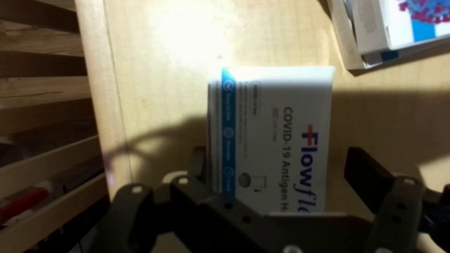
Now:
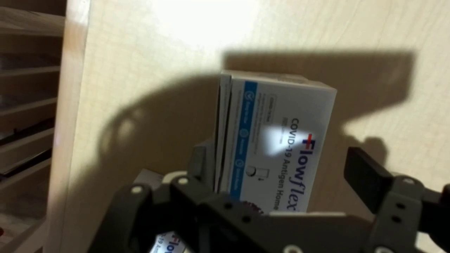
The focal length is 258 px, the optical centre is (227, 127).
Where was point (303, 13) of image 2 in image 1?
out of view
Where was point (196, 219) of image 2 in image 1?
on the gripper
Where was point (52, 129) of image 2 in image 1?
[95, 135]
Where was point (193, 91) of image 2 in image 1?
out of view
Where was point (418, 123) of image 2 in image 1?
out of view
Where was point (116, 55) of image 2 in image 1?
out of view
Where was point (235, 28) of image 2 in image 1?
out of view
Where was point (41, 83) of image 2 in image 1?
[65, 67]
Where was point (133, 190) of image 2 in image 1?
on the gripper
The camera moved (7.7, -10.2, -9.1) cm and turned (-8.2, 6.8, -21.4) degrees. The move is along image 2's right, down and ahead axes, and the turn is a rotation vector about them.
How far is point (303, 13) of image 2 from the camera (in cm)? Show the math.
In image 1: out of view, so can't triangulate
Estimated depth ≈ 19.9 cm
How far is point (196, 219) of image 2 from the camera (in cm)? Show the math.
In image 1: it moves with the camera, so can't triangulate
Estimated depth ≈ 9.8 cm
